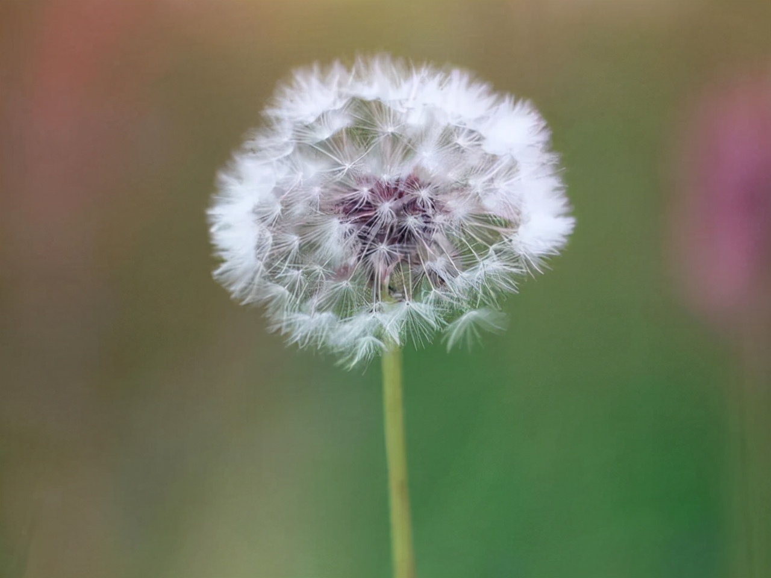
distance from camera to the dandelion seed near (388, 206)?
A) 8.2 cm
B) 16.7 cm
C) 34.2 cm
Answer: A
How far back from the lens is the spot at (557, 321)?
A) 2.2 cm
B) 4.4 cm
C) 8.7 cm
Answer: C
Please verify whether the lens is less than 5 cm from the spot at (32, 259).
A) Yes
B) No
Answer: B
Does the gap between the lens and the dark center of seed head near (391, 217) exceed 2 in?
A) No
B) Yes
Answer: B
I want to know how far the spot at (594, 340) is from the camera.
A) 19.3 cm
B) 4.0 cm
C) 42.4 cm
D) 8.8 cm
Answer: D
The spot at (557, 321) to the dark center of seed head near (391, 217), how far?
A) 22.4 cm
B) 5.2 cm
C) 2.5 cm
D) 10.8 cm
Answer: C
